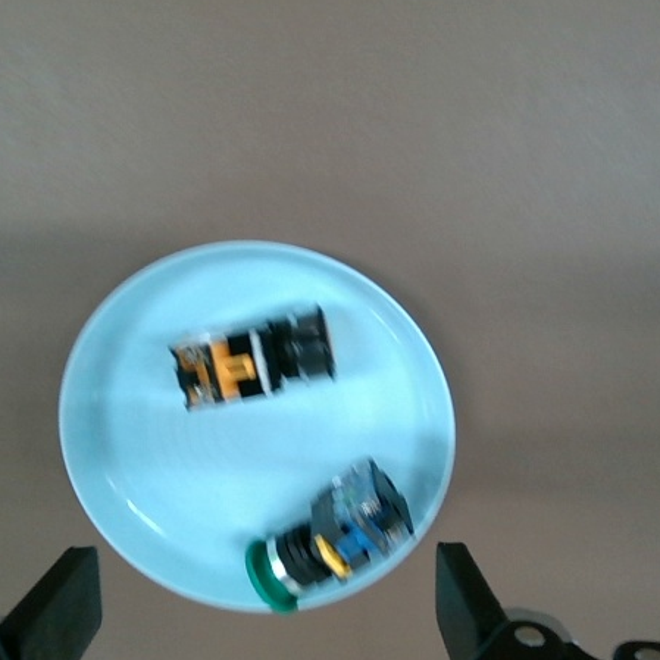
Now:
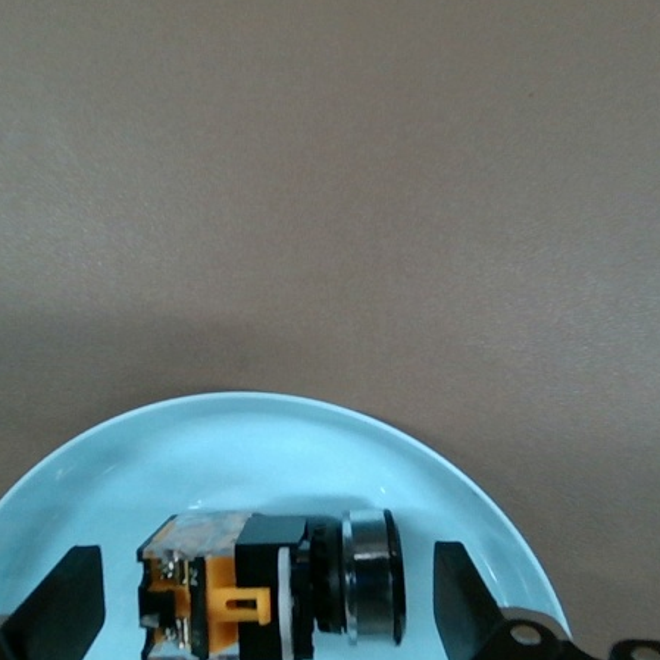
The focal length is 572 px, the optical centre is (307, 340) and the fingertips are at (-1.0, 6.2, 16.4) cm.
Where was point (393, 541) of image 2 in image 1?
[320, 322]
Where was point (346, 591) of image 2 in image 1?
[296, 354]
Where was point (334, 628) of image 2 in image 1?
[293, 374]
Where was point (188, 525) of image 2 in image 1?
[197, 332]
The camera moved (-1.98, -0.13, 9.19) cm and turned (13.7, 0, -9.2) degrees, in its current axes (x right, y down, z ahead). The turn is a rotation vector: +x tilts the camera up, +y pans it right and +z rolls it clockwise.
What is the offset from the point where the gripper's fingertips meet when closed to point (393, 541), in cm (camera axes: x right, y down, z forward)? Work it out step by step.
Match in image 1: (320, 322)
Lens distortion: small
Corrected for the turn = (320, 322) rotated by (-13.7, 0, 9.2) degrees = (312, 462)
Disparity in x = 312 - 393 = -81 px
Pixels from centre = 312 - 307 = 5 px
Depth = (focal length * move right - pixels from centre * move ahead) / disparity = (572 * (-1.98) - 5 * 9.19) / (-81) = (-1132.56 - 45.95) / (-81) = -1178.51 / (-81) = 14.5 cm
Right of the camera = (x - centre x) * depth / focal length = (393 - 307) * 14.5 / 572 = 2.2 cm
Down from the camera = (y - centre y) * depth / focal length = (541 - 340) * 14.5 / 572 = 5.1 cm
From the fingertips = (right, down, depth) - fingertips = (2.2, 5.1, 14.5) - (-1.0, 6.2, 16.4) = (3.2, -1.1, -1.9) cm
If I closed now, would that point be between the fingertips? maybe
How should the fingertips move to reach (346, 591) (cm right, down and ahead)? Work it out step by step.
Match in image 1: (296, 354)
Lens distortion: small
Corrected for the turn = (296, 354) rotated by (-13.7, 0, 9.2) degrees = (282, 492)
Disparity in y = 492 - 591 = -99 px
Pixels from centre = 492 - 340 = 152 px
Depth = (focal length * move down - pixels from centre * move ahead) / disparity = (572 * (-0.13) - 152 * 9.19) / (-99) = (-74.36 - 1396.88) / (-99) = -1471.24 / (-99) = 14.9 cm
Right of the camera = (x - centre x) * depth / focal length = (346 - 307) * 14.9 / 572 = 1.0 cm
Down from the camera = (y - centre y) * depth / focal length = (591 - 340) * 14.9 / 572 = 6.5 cm
From the fingertips = (right, down, depth) - fingertips = (1.0, 6.5, 14.9) - (-1.0, 6.2, 16.4) = (2.0, 0.3, -1.5) cm
If I closed now, would that point be between the fingertips? maybe
